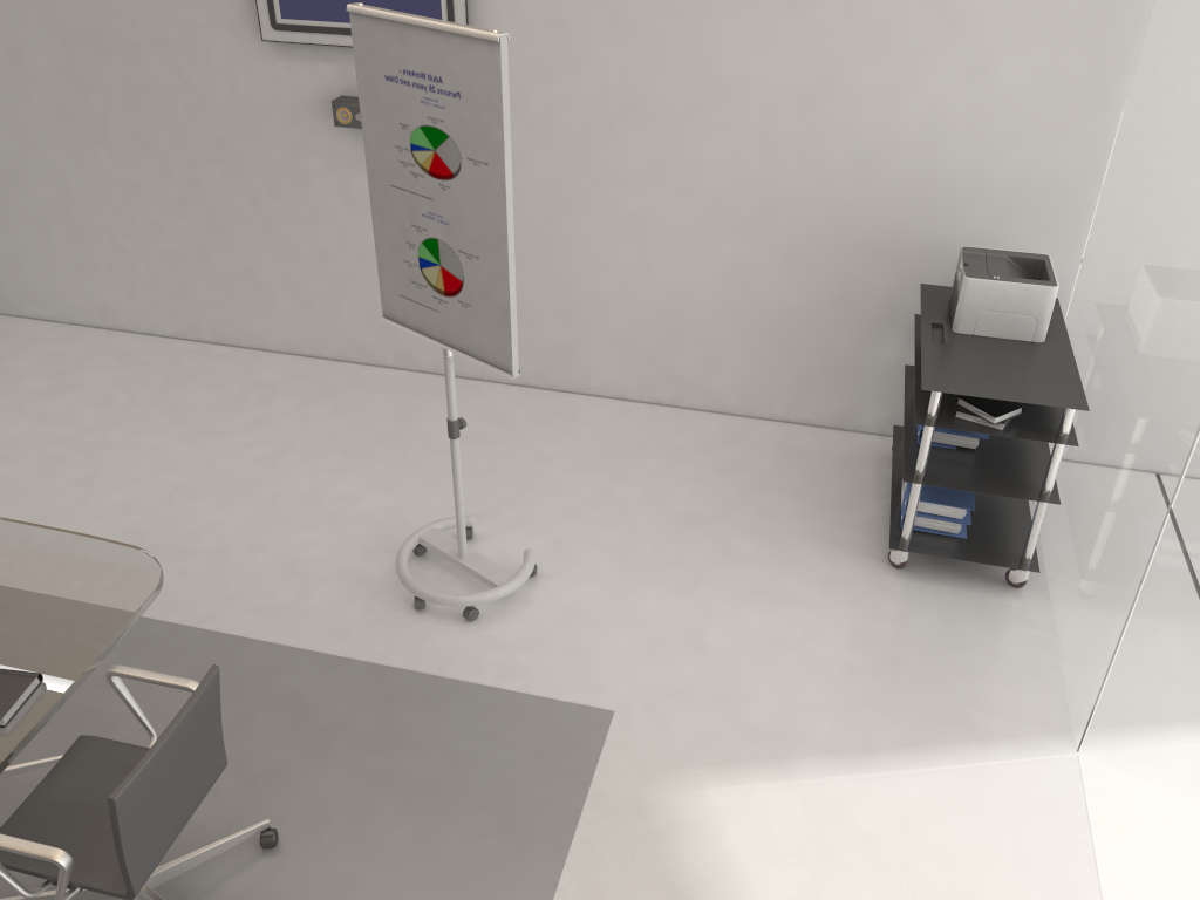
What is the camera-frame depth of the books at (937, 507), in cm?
430.7
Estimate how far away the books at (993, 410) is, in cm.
383.4
